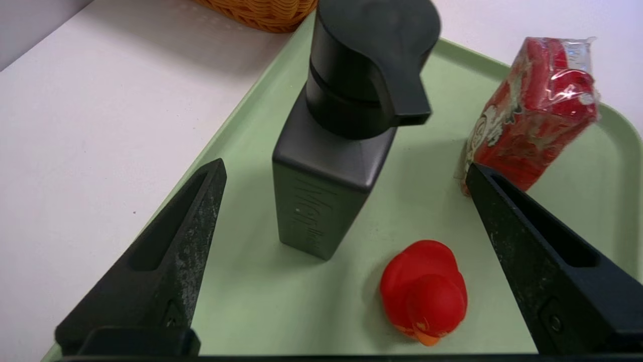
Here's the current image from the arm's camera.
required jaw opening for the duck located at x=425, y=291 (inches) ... 2
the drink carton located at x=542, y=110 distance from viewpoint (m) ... 0.14
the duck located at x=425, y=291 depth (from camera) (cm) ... 15
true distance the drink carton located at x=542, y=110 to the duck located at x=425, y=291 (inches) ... 4
